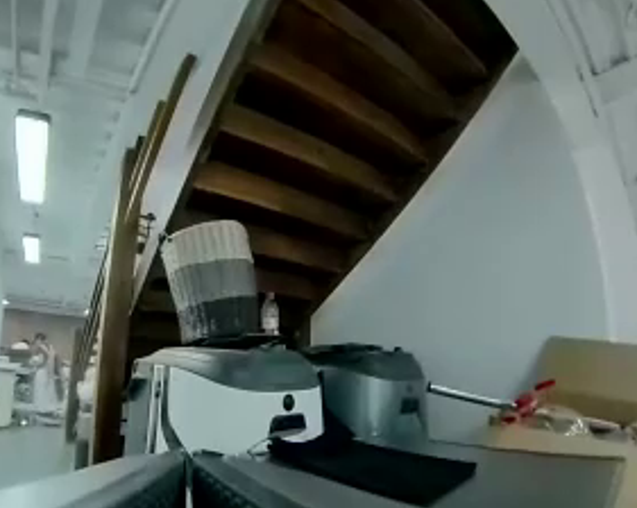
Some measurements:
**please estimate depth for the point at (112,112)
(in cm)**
185.1 cm

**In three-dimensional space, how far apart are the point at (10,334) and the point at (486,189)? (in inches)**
179.8 in

